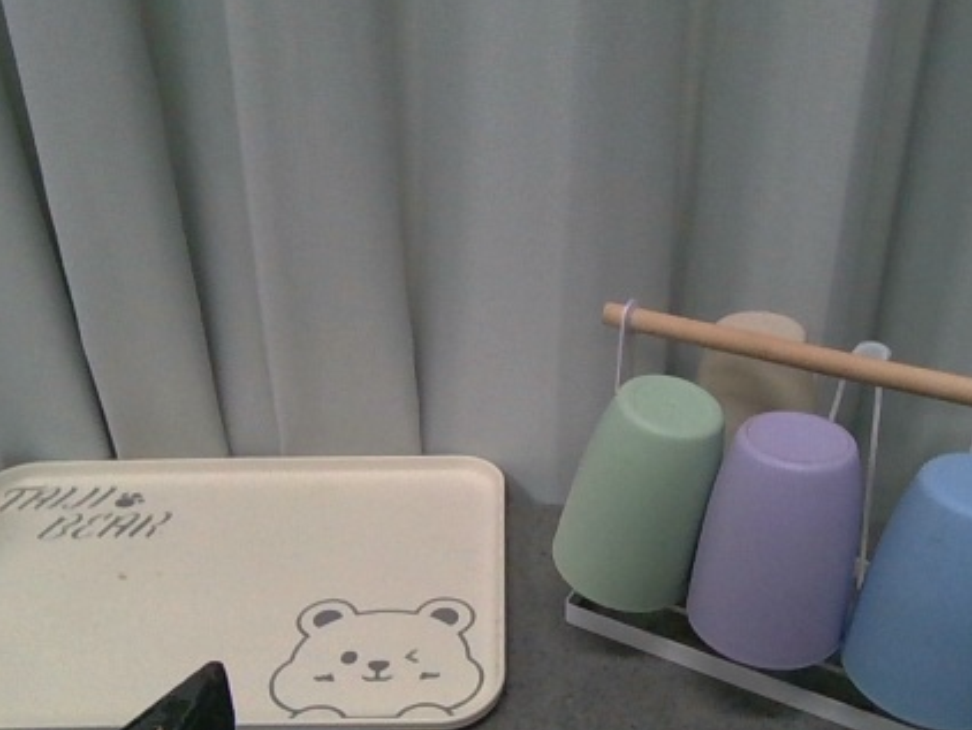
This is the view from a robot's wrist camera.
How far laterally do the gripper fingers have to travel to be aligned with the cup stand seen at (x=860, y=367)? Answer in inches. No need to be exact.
right: 7 inches

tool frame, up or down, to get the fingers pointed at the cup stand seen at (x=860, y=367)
down

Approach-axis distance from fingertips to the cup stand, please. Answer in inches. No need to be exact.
14 inches

